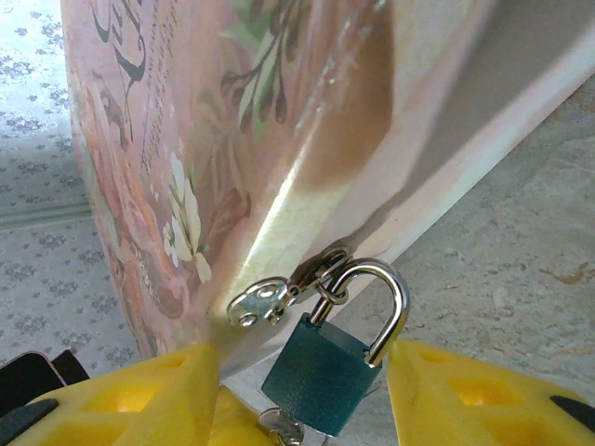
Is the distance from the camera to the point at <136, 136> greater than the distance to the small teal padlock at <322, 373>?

yes

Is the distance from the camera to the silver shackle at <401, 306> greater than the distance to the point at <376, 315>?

no

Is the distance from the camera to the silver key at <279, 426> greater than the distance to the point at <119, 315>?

no

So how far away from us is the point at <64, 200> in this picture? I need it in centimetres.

82.0 centimetres

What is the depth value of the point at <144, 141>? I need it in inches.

4.4 inches

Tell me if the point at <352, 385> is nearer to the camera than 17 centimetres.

yes

